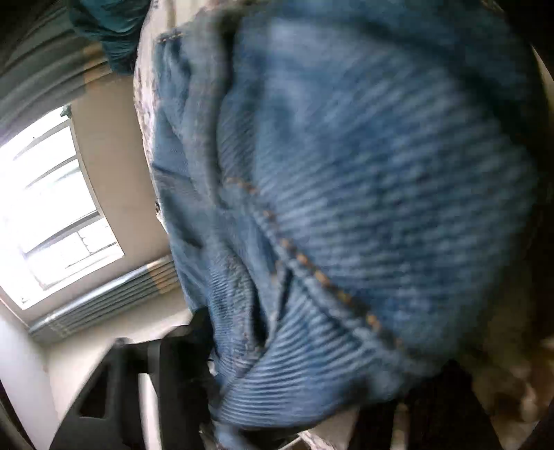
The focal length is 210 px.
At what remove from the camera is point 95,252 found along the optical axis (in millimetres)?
1377

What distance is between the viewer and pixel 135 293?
1698 millimetres

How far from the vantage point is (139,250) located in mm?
1572

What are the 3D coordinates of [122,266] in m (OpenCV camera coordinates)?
(-1.407, 0.276, 1.532)

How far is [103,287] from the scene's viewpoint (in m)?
1.489

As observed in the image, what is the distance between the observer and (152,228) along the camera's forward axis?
61.03 inches

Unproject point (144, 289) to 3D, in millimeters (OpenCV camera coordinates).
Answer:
(-1311, 521, 1746)

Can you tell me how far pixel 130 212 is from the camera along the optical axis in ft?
4.405

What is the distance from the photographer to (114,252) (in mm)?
1487

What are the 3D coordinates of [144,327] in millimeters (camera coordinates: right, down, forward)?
(-1320, 910, 1662)

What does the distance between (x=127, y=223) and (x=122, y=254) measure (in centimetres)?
36.8

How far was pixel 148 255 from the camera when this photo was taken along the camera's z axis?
1.663 meters

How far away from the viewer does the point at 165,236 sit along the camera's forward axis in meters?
1.666
